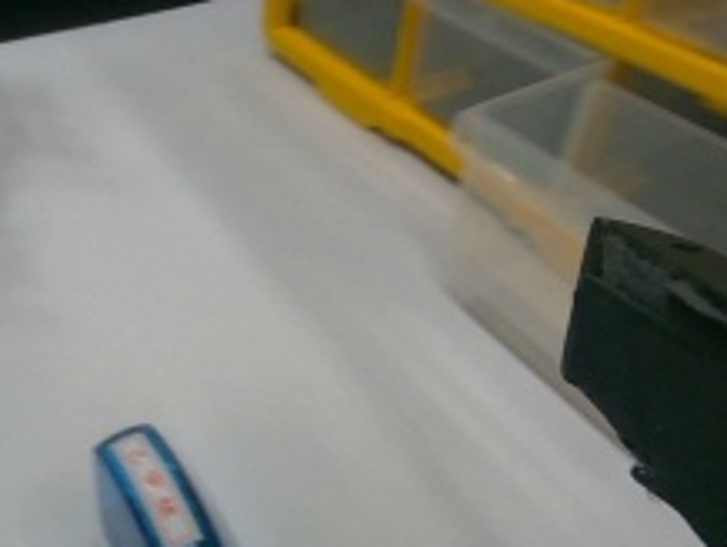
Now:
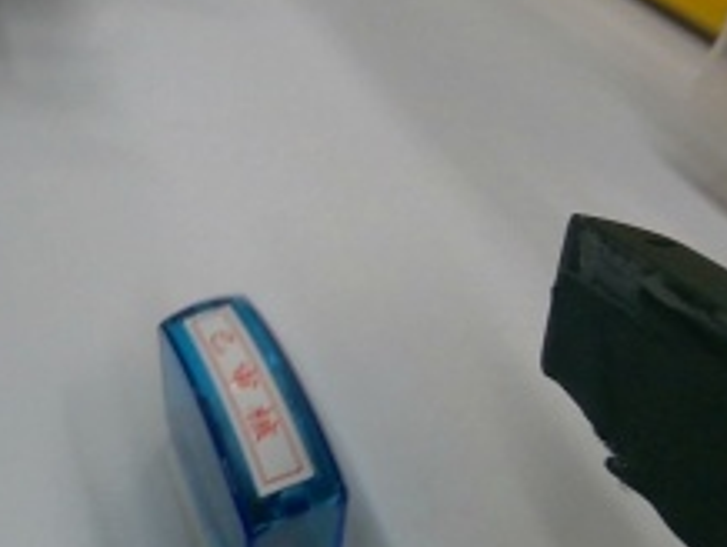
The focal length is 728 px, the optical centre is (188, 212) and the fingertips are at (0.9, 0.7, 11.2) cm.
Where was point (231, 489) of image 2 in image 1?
out of view
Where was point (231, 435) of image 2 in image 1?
[147, 516]
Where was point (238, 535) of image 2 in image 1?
out of view
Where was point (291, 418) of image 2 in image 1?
[186, 504]
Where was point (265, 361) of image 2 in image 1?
[166, 468]
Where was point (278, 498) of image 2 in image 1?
out of view
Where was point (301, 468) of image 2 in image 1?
[193, 534]
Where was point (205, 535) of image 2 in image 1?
out of view
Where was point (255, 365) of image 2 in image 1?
[160, 471]
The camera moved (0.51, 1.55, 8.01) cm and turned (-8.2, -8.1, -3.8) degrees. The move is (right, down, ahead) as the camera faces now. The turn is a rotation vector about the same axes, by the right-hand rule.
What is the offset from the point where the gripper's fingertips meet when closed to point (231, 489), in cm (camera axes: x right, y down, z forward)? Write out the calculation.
In image 1: out of view, so can't triangulate
Estimated depth ≈ 12.4 cm
Right of the camera = (x - centre x) × depth / focal length = (231 - 188) × 12.4 / 728 = 0.7 cm
Down from the camera = (y - centre y) × depth / focal length = (489 - 212) × 12.4 / 728 = 4.7 cm
From the fingertips = (right, down, depth) - fingertips = (0.7, 4.7, 12.4) - (0.9, 0.7, 11.2) = (-0.2, 4.0, 1.2) cm
Between the fingers? no
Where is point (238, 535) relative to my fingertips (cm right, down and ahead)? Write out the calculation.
In image 1: out of view, so can't triangulate
Estimated depth ≈ 12.7 cm
Right of the camera = (x - centre x) × depth / focal length = (238 - 188) × 12.7 / 728 = 0.9 cm
Down from the camera = (y - centre y) × depth / focal length = (535 - 212) × 12.7 / 728 = 5.6 cm
From the fingertips = (right, down, depth) - fingertips = (0.9, 5.6, 12.7) - (0.9, 0.7, 11.2) = (0.0, 4.9, 1.5) cm
Between the fingers? no
